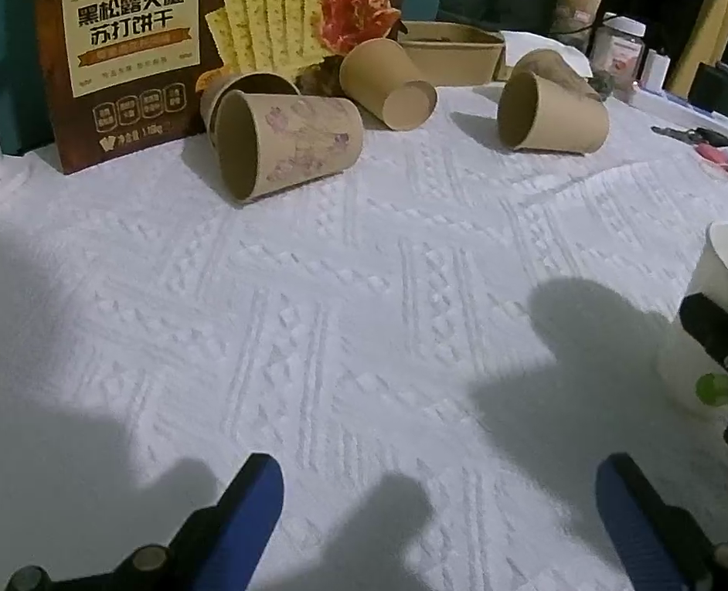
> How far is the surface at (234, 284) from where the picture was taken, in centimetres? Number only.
25.1
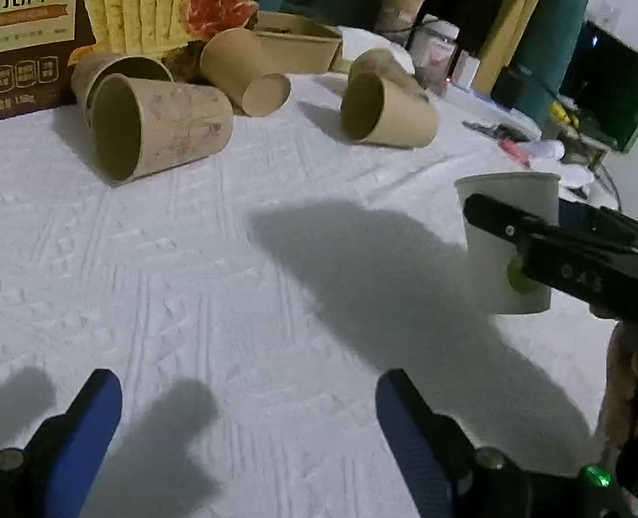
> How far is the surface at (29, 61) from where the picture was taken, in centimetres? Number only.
25.0
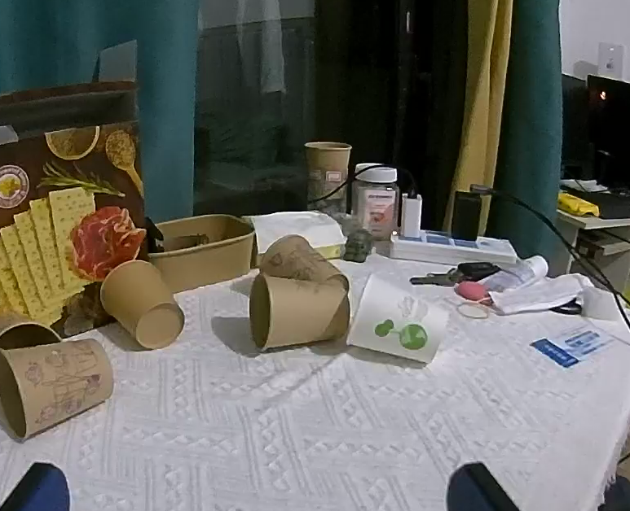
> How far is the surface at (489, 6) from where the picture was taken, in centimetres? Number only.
99.3
